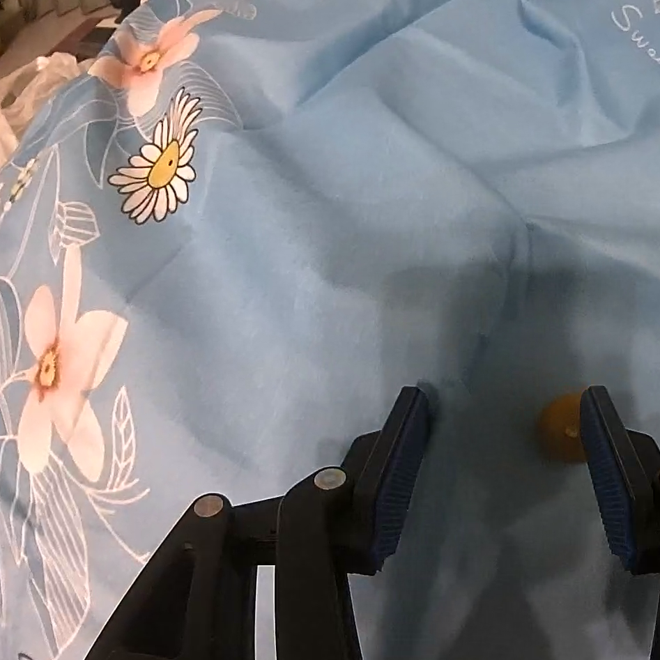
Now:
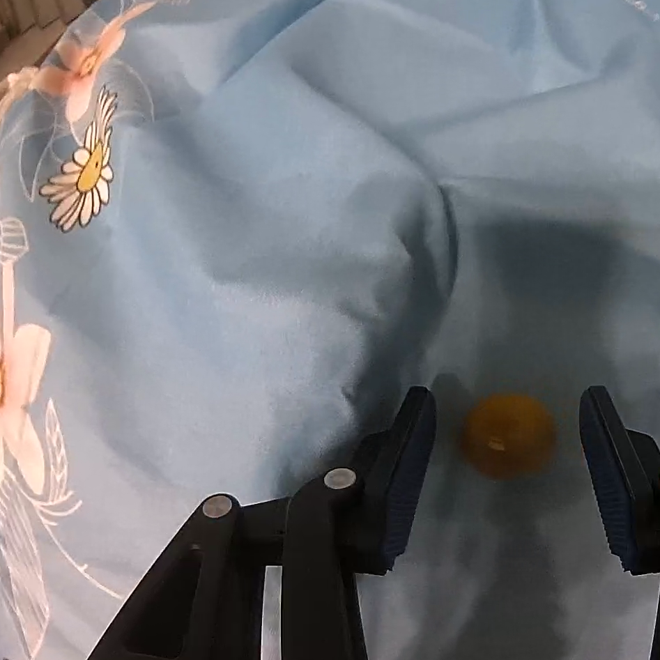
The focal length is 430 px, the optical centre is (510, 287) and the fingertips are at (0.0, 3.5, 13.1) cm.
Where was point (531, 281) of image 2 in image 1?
[577, 306]
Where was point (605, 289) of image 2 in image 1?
[637, 316]
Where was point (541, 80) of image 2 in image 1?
[585, 134]
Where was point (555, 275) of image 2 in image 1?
[599, 302]
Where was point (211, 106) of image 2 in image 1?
[292, 123]
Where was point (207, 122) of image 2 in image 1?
[293, 138]
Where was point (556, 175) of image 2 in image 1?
[603, 219]
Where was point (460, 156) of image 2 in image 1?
[526, 197]
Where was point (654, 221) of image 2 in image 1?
out of view
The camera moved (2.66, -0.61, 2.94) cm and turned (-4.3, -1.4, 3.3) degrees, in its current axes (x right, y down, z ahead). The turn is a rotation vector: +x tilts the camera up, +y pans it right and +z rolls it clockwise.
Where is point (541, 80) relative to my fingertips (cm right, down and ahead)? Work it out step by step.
Match in image 1: (585, 134)
Lens distortion: noticeable, but triangulation still works here
With the camera's turn undone = (585, 134) rotated by (4.3, 1.4, -3.3) degrees = (588, 91)
Shift in x = 588 - 541 = 47 px
Pixels from centre = 588 - 510 = 78 px
Depth = (focal length · move right - pixels from centre · move ahead) / shift = (430 · 2.66 - 78 · 2.94) / 47 = (1143.8 - 229.32) / 47 = 914.48 / 47 = 19.5 cm
Right of the camera ≈ 1.5 cm
Down from the camera ≈ -10.3 cm
Offset = (right, down, depth) - fingertips = (1.5, -10.3, 19.5) - (0.0, 3.5, 13.1) = (1.5, -13.8, 6.4) cm
Between the fingers? no
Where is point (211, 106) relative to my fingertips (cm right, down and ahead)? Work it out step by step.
Match in image 1: (292, 123)
Lens distortion: too large to triangulate
Depth by eye ≈ 14.4 cm
Right of the camera ≈ -13.2 cm
Down from the camera ≈ -8.0 cm
Offset = (right, down, depth) - fingertips = (-13.2, -8.0, 14.4) - (0.0, 3.5, 13.1) = (-13.2, -11.5, 1.3) cm
Between the fingers? no
